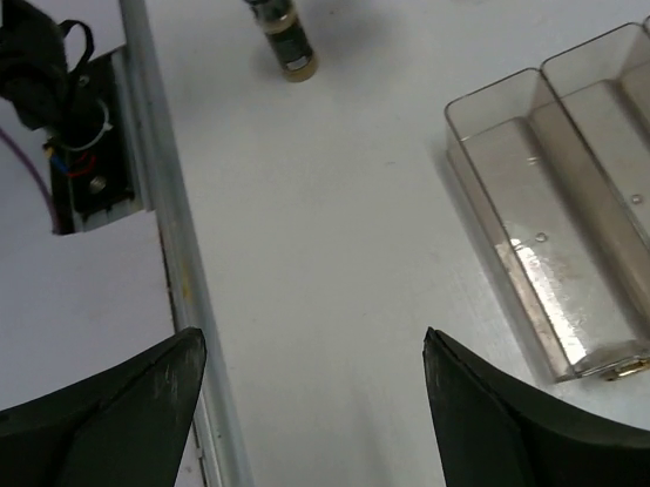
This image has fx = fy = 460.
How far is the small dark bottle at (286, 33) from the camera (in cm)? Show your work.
Real span ~ 3.2 cm
Opposite edges: (270, 42), (300, 27)
Span in pixels = sqrt((300 - 270)**2 + (42 - 27)**2) = 34 px
Depth = focal length * real span / span in pixels = 460 * 3.2 / 34 = 43.3 cm
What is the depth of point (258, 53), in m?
0.50
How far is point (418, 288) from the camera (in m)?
0.39
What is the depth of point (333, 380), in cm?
38.6
